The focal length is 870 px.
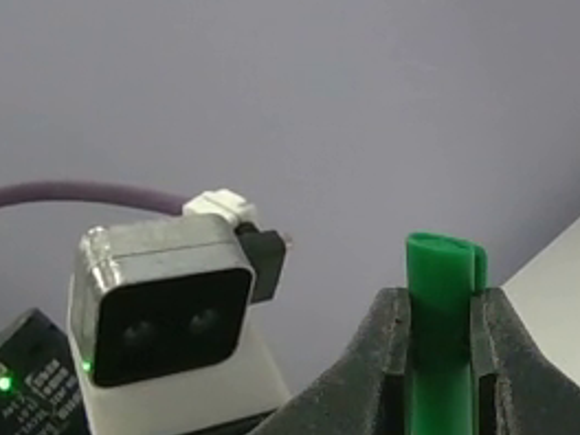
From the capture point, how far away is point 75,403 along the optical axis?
0.304 meters

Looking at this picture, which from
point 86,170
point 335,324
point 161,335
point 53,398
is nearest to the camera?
point 161,335

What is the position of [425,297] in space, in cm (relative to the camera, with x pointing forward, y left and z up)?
(14.1, -2.2, -1.3)

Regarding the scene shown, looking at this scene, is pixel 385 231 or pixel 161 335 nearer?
pixel 161 335

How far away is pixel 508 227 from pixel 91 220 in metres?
0.384

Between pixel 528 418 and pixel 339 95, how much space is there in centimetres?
70.8

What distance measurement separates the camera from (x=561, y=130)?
2.676 feet

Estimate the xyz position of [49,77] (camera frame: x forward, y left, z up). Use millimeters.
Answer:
(747, 192, 114)

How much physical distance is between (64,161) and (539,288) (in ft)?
1.379

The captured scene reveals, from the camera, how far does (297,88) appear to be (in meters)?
0.776

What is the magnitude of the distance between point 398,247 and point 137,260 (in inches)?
24.05

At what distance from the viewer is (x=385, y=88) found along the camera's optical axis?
0.786 meters

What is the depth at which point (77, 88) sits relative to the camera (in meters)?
0.752

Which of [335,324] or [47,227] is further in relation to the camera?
[335,324]

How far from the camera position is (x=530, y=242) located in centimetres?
83.6

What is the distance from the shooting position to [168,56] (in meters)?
0.756

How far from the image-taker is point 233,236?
24.1 cm

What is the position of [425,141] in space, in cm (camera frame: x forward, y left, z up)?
(80.1, -12.7, 7.1)

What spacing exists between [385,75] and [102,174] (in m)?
0.260

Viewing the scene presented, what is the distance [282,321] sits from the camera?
0.820 metres

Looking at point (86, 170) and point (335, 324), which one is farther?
point (335, 324)

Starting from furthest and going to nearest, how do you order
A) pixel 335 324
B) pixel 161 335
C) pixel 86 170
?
pixel 335 324, pixel 86 170, pixel 161 335

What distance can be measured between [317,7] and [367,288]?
10.38 inches
